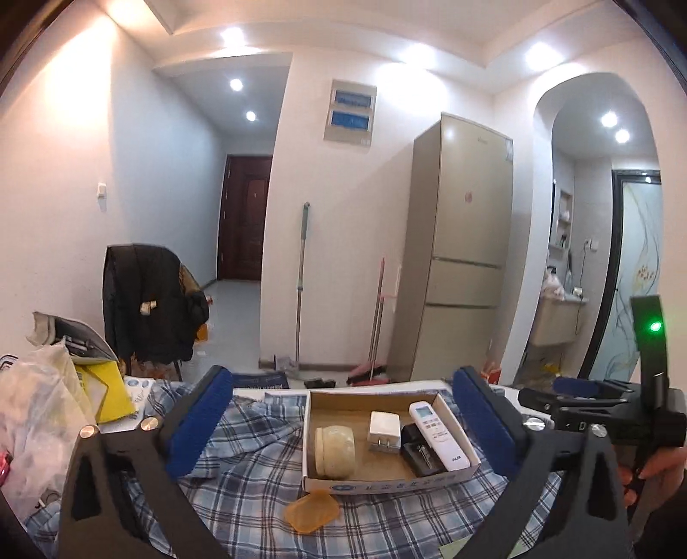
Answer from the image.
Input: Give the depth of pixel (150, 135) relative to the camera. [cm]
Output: 155.7 cm
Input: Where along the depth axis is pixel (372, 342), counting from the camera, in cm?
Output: 164.2 cm
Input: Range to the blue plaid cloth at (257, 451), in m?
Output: 0.304 m
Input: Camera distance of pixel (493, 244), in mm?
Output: 1316 mm
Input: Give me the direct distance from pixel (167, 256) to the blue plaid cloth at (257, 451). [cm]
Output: 127.7 cm
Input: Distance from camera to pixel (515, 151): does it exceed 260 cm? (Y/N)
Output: N
